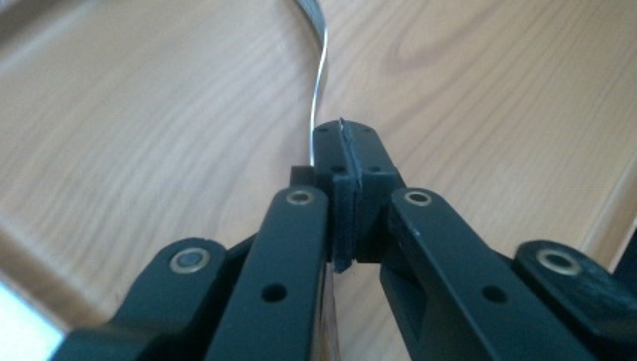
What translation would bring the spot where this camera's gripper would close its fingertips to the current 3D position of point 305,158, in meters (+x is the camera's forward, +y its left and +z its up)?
(0.035, 0.010, 0.005)

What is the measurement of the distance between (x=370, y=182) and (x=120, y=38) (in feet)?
0.408

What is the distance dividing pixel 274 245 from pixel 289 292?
0.042 feet

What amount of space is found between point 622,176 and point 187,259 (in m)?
0.224

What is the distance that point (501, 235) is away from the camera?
6.19 inches

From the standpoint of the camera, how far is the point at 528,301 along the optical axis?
52 mm

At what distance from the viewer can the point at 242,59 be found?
145mm

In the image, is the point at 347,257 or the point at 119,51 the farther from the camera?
the point at 119,51

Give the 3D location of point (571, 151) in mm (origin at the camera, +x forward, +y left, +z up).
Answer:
(174, -136, 16)

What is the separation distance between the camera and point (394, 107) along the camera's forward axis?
0.511 feet

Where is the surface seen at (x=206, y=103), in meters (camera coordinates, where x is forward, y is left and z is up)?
(0.138, 0.048, 0.033)

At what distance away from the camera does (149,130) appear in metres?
0.132

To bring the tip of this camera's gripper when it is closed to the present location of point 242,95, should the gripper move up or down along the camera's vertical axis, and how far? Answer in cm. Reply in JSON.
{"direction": "up", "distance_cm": 3.2}

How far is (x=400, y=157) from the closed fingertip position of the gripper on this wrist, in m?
0.056

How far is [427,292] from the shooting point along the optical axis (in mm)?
63

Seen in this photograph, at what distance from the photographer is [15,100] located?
0.406ft

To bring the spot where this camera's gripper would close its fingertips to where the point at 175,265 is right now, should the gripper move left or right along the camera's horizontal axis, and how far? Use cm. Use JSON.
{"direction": "left", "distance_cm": 3.2}

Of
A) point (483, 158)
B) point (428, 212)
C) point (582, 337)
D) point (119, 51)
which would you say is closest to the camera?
point (582, 337)

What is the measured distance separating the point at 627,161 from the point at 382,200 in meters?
0.181

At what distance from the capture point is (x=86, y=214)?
0.122 meters

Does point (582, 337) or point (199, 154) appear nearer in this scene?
point (582, 337)

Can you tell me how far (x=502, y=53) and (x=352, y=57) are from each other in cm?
8.6

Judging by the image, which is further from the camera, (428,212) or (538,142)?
(538,142)

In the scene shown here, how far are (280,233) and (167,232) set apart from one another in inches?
3.10

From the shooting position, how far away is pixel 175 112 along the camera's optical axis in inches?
5.32

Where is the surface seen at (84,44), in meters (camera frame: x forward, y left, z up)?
(0.132, 0.096, 0.056)

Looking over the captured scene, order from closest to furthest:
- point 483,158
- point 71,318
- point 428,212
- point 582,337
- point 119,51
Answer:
point 582,337 → point 428,212 → point 71,318 → point 119,51 → point 483,158
